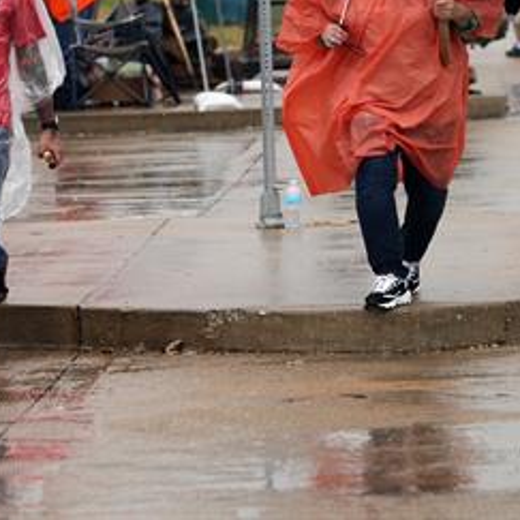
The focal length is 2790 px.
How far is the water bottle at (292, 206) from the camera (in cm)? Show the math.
Endpoints: (292, 179), (292, 228)
Physical span ≈ 26.2 cm
Apparent span = 228 − 179 = 49 px
Distance = focal length × physical span ÷ apparent span = 2790 × 26.2 ÷ 49 = 1491.8 cm
